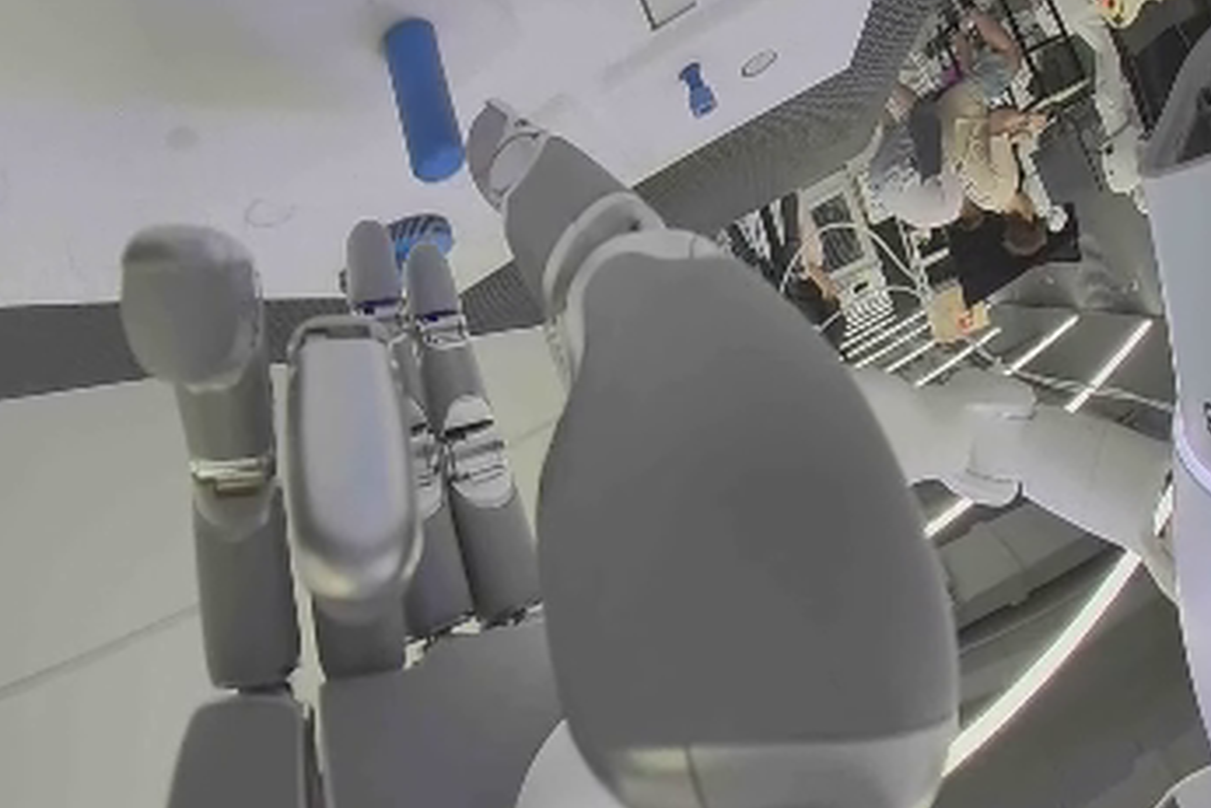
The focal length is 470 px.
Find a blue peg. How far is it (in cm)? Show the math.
Pixel: (421, 99)
Opposite edges: (403, 19), (442, 179)
Apparent size = sqrt((442 - 403)**2 + (179 - 19)**2) = 165 px
Real size ~ 4.5 cm
Depth = focal length * real size / apparent size = 470 * 4.5 / 165 = 12.8 cm
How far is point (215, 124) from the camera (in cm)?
12.7
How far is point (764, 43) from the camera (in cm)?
21.9
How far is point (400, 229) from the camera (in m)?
0.25
